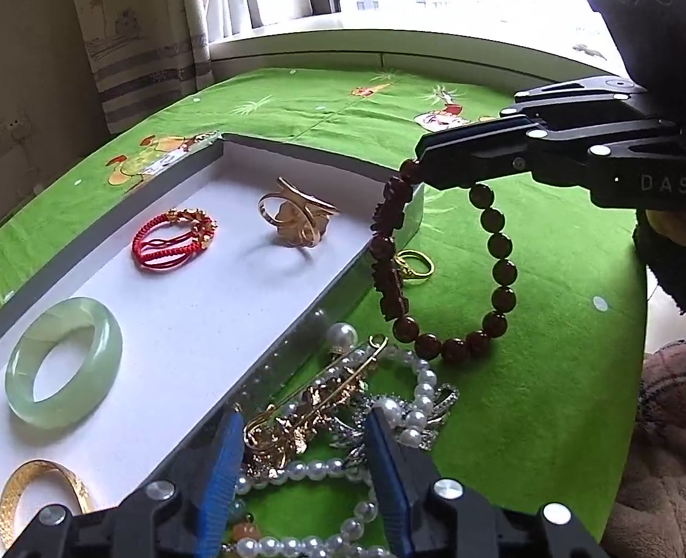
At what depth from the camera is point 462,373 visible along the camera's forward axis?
14.8 cm

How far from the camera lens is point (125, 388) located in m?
0.15

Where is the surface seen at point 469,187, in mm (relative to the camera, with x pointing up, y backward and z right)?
(36, -136, 49)

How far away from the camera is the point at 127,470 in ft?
0.39

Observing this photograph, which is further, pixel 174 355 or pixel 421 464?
pixel 174 355

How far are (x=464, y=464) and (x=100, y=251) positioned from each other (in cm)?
24.2

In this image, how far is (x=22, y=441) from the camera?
0.12 m

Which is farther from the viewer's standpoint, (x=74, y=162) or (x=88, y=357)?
(x=74, y=162)

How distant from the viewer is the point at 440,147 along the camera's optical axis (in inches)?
5.08

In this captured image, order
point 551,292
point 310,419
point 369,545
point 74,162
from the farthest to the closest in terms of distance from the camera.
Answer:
point 74,162 → point 551,292 → point 310,419 → point 369,545

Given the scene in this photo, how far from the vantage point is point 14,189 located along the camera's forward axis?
0.72 meters

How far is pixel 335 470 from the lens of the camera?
4.76 inches

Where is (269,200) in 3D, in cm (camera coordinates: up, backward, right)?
(5.3, -24.1, -4.7)

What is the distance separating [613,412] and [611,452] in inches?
0.72

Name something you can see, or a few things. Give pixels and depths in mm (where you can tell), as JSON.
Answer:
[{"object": "gold bangle", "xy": [43, 496]}, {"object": "gold brooch", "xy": [307, 408], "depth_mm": 134}, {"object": "large gold ring", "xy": [298, 220]}, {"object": "pearl necklace", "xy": [336, 468]}, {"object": "small gold ring", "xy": [413, 266]}, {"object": "jade bangle", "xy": [64, 363]}]

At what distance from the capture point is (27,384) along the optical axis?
5.65 inches

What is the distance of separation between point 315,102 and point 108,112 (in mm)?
691

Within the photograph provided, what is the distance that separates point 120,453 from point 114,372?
0.138ft
